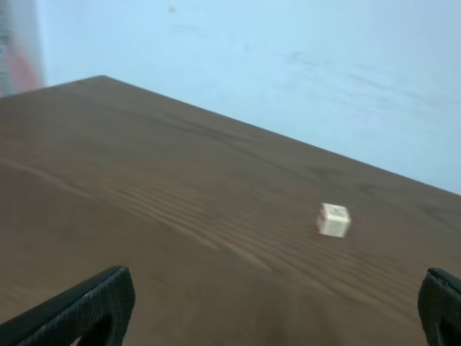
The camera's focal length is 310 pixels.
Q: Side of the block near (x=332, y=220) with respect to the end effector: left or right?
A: Right.
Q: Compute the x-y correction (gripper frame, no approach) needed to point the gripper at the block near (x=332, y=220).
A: Go 73 millimeters to the right and 150 millimeters down.
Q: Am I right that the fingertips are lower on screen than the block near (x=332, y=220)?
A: Yes.
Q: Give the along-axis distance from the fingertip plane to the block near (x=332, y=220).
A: Roughly 251 millimeters ahead of the tips.
